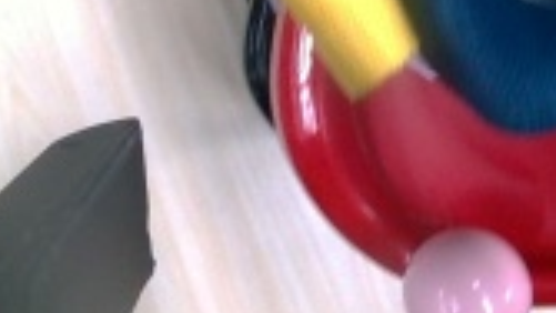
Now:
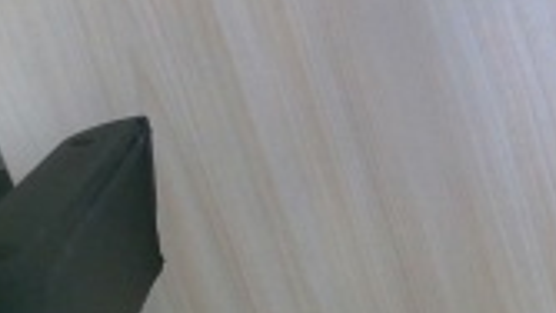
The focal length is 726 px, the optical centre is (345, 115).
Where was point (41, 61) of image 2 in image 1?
hidden
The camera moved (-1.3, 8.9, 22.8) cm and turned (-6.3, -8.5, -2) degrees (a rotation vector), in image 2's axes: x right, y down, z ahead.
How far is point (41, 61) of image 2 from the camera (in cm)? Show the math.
Match in image 1: hidden, so can't triangulate
Depth by eye: about 30.3 cm
